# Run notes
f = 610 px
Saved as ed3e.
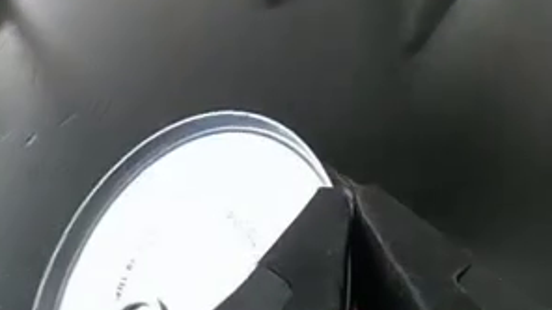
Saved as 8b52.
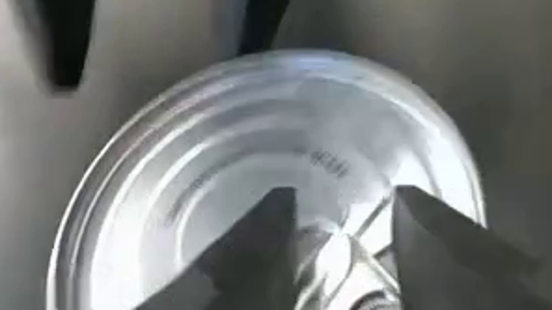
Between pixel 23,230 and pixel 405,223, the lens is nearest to pixel 405,223.
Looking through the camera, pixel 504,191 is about 0.131 meters away.
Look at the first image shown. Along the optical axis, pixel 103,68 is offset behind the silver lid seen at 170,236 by 0.099 meters.
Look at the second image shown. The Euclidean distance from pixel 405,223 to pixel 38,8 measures 0.114 meters.
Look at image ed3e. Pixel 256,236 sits 0.129 meters from the camera.
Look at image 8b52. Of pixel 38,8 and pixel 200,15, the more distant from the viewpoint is pixel 200,15.
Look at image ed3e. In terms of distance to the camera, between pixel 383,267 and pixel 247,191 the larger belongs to pixel 247,191.
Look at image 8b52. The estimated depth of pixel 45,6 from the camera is 0.158 meters.
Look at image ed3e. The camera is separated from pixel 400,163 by 0.195 meters.
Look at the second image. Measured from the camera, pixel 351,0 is 0.173 meters away.
